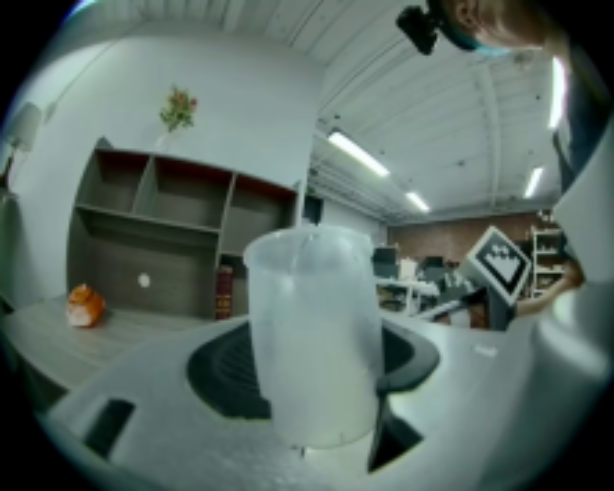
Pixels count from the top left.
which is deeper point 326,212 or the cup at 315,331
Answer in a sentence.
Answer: Given point 326,212 and the cup at 315,331, the farther one from the lens is point 326,212.
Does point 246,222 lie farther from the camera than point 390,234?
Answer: No
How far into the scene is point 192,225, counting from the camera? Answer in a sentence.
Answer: Point 192,225 lies at roughly 1.2 feet from the camera.
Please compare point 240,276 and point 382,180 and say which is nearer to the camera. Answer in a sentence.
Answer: Depth-wise, of point 240,276 and point 382,180, the nearer is point 240,276.
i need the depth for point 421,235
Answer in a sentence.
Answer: The camera's distance to point 421,235 comes out to 14.0 feet.
